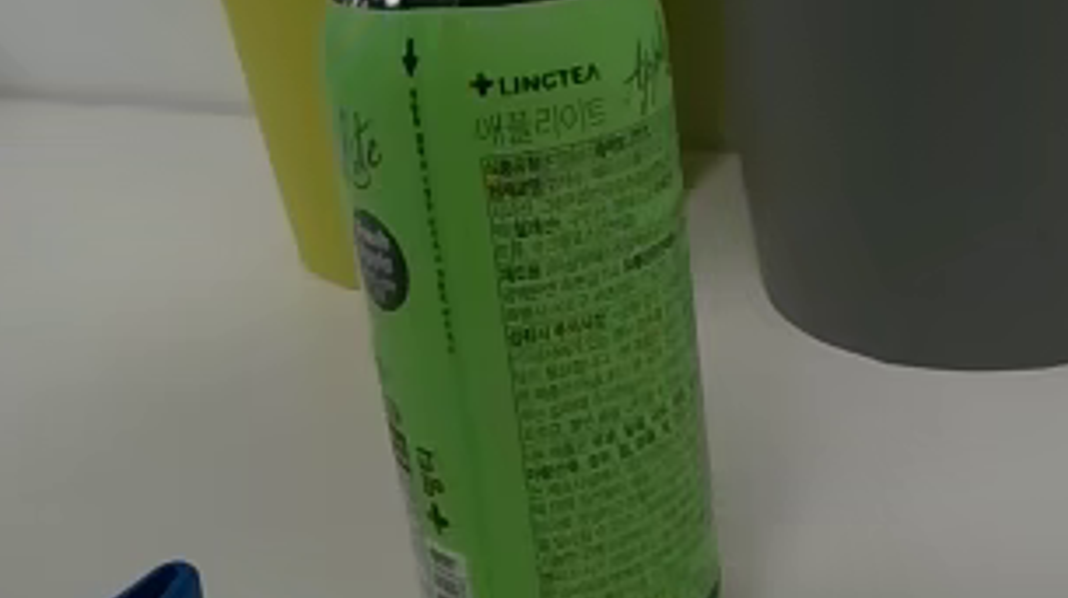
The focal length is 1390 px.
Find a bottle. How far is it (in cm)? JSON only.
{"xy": [505, 124], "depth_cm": 22.7}
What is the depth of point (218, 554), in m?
0.368
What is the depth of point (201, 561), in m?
0.365
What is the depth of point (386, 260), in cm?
24.1
